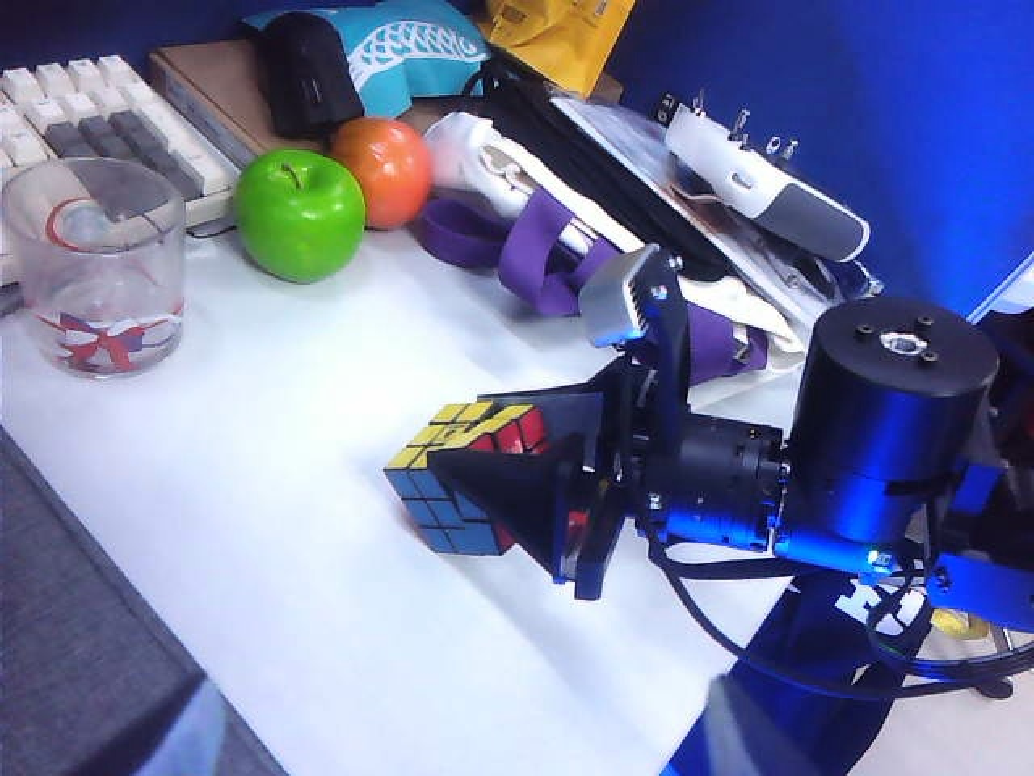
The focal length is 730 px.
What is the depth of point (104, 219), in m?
0.398
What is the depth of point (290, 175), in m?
0.453
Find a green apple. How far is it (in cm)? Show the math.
Pixel: (299, 206)
Endpoints: (299, 149), (299, 282)
Span in pixels = 282 − 149 = 133 px
Physical span ≈ 8.3 cm
Distance from the camera = focal length × physical span ÷ span in pixels = 730 × 8.3 ÷ 133 = 45.6 cm
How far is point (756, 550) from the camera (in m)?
0.314
